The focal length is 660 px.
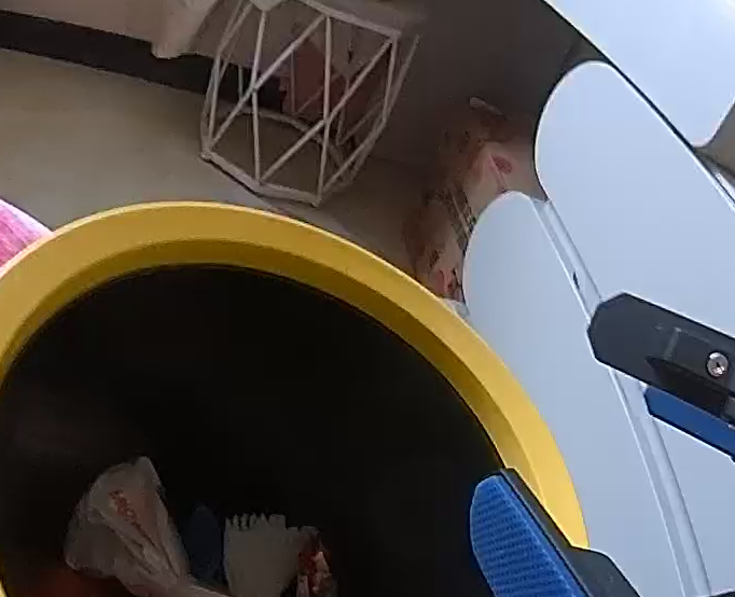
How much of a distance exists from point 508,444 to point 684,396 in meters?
0.174

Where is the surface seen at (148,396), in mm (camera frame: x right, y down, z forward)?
(-117, 53, 343)

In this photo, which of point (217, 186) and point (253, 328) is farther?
point (217, 186)

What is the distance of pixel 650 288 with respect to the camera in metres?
0.586

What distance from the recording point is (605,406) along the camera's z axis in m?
0.607

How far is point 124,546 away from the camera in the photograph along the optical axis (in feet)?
1.177

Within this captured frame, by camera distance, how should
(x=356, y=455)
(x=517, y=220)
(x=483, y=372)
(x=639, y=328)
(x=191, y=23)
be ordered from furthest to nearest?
(x=191, y=23) > (x=517, y=220) > (x=356, y=455) > (x=483, y=372) > (x=639, y=328)

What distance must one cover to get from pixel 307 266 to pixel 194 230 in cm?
6.1

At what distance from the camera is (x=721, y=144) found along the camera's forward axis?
1.791 feet

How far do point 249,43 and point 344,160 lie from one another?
0.311 m

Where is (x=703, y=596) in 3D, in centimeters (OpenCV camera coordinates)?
(27.4, 21.8, 42.9)

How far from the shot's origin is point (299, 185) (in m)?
1.340

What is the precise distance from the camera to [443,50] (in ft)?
4.441

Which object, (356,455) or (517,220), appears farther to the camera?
(517,220)

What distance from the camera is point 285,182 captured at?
1328mm

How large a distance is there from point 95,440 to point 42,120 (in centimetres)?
106.3

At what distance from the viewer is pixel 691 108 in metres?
0.568

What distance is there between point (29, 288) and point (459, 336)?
0.210 meters

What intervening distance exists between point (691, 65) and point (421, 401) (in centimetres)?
46.6

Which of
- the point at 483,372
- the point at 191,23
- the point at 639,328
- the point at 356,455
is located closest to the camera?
the point at 639,328

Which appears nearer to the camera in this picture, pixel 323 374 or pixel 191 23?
pixel 323 374

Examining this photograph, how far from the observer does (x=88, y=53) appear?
1.347m

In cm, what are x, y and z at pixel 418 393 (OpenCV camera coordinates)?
(2.8, 4.9, 34.6)
